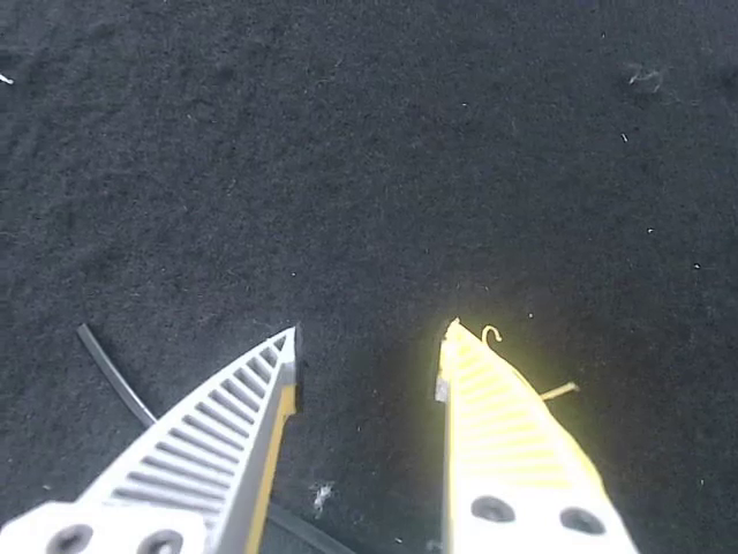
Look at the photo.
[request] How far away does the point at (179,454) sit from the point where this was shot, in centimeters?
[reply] 8.7 centimeters
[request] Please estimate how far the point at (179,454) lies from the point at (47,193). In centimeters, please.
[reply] 14.9 centimeters
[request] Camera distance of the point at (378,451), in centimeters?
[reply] 17.4 centimeters
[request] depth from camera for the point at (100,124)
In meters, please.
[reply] 0.208 meters
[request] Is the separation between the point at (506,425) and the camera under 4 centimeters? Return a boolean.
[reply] False
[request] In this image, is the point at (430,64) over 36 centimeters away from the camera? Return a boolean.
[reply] False
